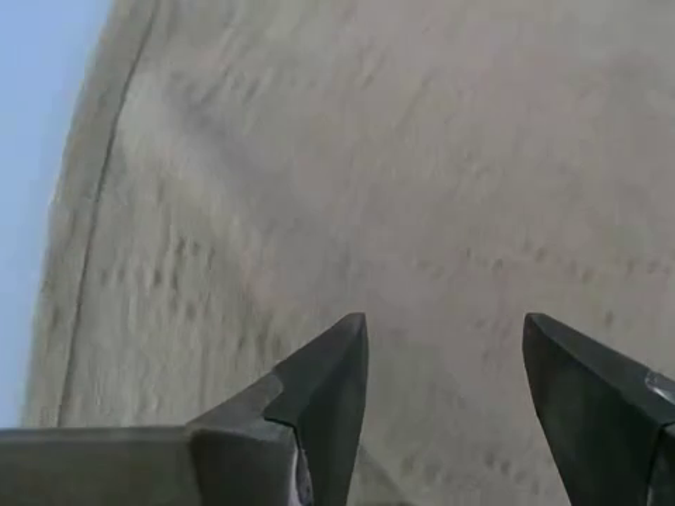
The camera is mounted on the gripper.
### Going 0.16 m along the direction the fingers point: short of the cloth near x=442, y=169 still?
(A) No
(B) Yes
(A)

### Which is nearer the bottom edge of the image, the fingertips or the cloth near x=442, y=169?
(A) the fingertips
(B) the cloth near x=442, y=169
(A)

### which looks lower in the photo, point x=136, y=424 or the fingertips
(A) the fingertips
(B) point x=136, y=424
(B)

